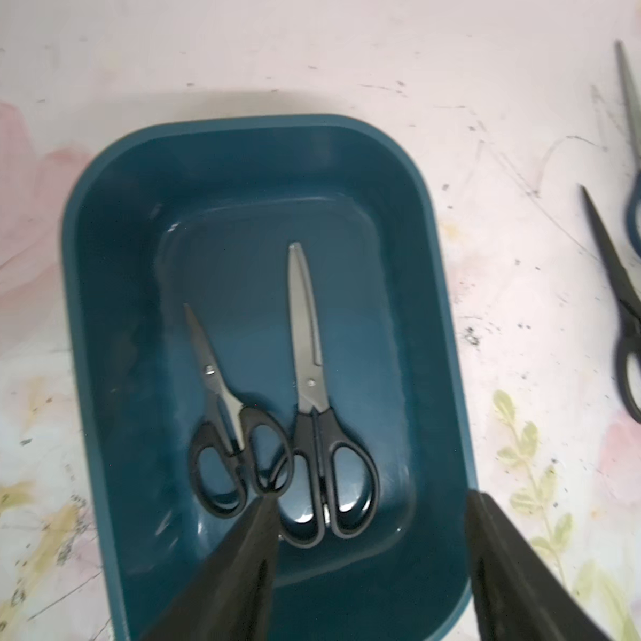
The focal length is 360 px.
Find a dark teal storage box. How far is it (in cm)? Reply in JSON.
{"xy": [427, 278], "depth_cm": 18.9}
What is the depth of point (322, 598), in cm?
21.3
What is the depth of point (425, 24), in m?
0.253
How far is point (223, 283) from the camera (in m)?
0.220
